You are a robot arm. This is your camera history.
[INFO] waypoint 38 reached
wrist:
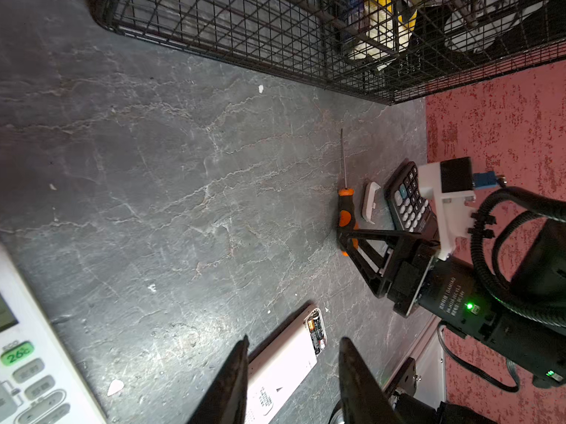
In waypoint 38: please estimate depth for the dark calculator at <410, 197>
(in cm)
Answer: around 43.4 centimetres
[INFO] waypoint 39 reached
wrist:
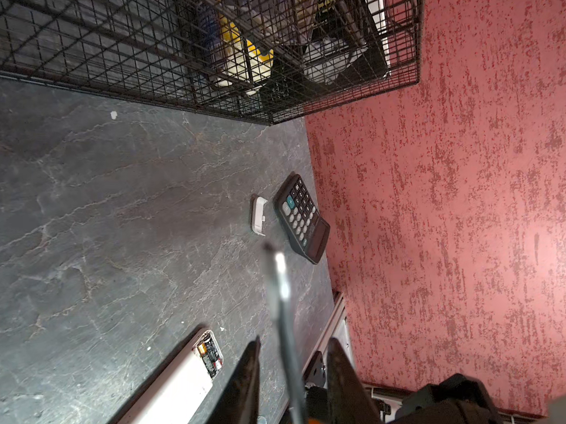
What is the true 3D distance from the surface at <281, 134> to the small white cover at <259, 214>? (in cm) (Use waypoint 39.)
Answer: around 18.2 centimetres
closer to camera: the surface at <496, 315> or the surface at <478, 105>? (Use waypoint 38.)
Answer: the surface at <496, 315>
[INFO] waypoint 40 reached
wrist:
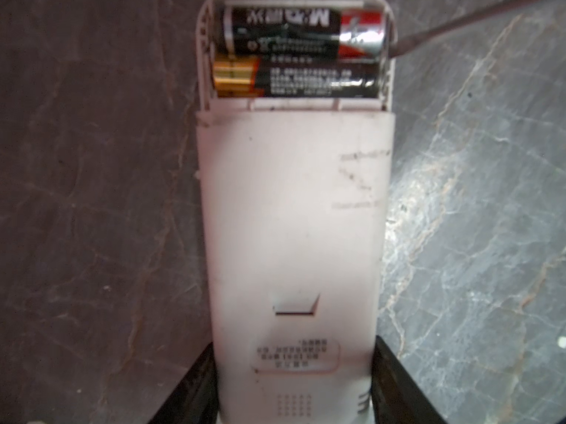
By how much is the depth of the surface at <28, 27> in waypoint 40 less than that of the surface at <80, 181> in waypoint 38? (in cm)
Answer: 7.3 centimetres
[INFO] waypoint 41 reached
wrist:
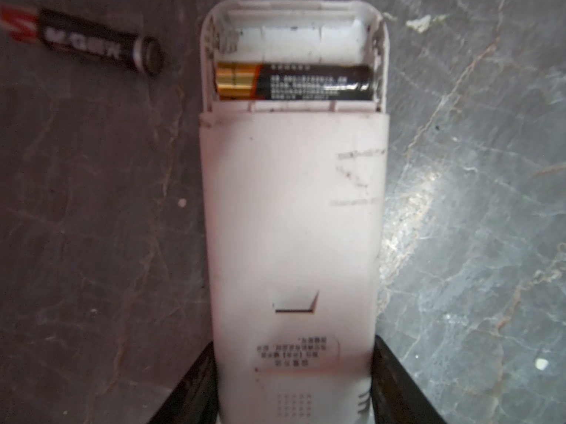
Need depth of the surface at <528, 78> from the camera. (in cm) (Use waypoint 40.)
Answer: around 7.4 centimetres
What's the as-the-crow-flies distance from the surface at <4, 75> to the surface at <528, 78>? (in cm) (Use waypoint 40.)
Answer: around 16.3 centimetres
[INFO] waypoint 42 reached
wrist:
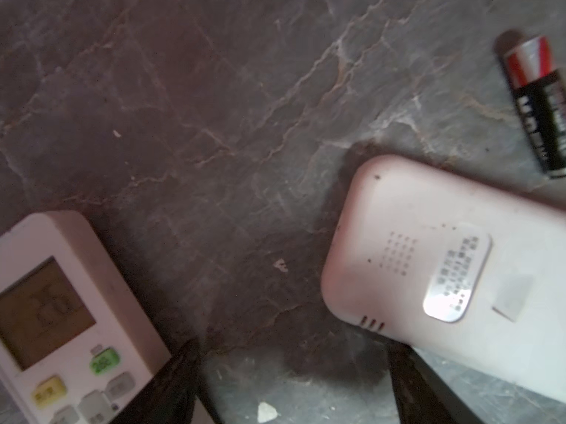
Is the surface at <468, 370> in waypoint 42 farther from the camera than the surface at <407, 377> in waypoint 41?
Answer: yes
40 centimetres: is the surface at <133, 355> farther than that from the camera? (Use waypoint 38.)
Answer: no
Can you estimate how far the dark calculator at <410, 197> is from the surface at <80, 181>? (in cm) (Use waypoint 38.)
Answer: around 44.7 centimetres
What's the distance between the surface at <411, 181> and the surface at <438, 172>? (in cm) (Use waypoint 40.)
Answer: around 0.9 centimetres
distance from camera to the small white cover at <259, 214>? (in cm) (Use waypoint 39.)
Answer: around 40.4 centimetres
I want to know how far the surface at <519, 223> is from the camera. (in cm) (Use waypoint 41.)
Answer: around 8.5 centimetres
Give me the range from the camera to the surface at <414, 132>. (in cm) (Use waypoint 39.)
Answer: around 55.9 centimetres
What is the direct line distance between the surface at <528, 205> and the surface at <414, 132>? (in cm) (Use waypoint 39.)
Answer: around 26.6 centimetres
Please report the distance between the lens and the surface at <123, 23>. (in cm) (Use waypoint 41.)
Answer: around 8.1 centimetres
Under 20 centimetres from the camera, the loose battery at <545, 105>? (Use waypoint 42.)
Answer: yes
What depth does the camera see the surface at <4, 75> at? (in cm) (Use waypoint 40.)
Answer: around 8.2 centimetres
